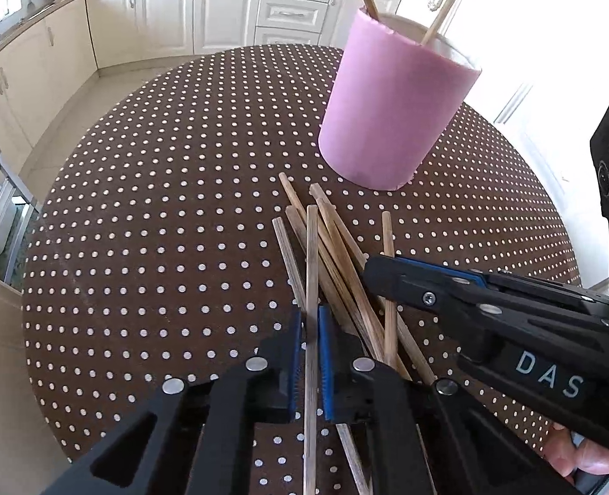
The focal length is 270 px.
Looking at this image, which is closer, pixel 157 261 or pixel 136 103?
pixel 157 261

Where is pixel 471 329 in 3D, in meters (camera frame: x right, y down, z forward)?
(0.052, 0.025, 0.069)

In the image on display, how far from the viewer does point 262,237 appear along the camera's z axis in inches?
5.76

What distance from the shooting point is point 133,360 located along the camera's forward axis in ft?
0.340

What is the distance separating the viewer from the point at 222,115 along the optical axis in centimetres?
18.8

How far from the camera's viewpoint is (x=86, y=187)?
0.453ft

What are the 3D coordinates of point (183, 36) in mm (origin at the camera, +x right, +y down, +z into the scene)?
(-749, -1285, 1149)

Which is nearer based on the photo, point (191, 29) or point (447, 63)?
point (447, 63)

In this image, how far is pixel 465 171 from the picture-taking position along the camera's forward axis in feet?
0.702

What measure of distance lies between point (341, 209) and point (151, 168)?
0.129 meters

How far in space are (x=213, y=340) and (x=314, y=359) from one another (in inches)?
1.89

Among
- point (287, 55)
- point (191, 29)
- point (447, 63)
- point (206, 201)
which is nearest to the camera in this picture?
point (447, 63)

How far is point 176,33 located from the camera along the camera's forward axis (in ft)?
3.669

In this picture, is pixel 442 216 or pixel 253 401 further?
pixel 442 216

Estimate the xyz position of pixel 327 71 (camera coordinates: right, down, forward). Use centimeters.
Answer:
(2.4, -19.3, 25.1)

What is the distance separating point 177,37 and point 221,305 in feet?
5.979

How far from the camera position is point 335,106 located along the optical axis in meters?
0.149

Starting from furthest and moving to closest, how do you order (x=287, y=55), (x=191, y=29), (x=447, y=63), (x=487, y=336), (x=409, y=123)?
1. (x=191, y=29)
2. (x=287, y=55)
3. (x=409, y=123)
4. (x=447, y=63)
5. (x=487, y=336)

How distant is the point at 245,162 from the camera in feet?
0.553

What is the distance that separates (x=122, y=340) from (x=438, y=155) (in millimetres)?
271

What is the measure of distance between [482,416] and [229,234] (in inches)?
5.45

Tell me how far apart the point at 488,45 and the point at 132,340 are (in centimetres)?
70.2

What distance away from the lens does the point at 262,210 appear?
154 millimetres
